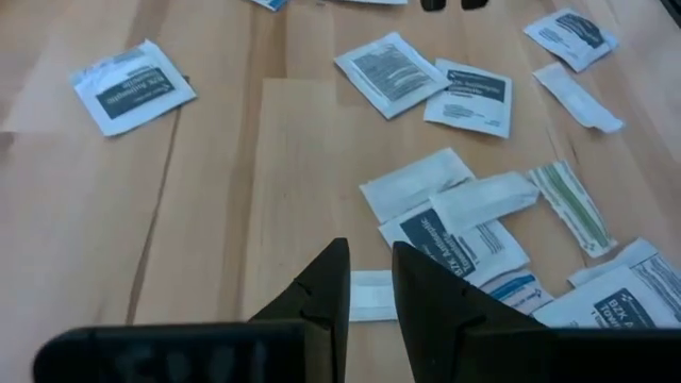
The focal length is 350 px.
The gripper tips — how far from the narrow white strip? around 0.050 m
